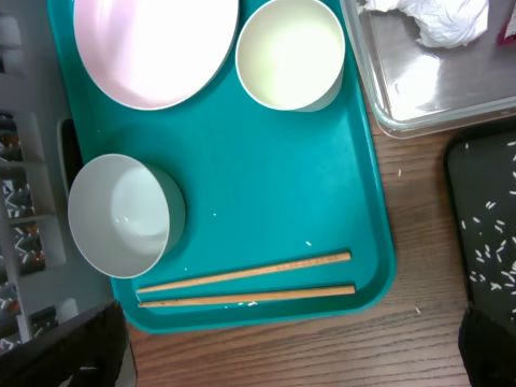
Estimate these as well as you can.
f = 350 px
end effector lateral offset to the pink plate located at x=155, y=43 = left by 5.6 inches
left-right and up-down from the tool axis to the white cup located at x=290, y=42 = left by 0.1 inches, up by 2.6 inches
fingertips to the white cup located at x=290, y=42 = 7.9 inches
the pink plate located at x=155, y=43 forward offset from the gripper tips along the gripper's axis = 12.3 inches
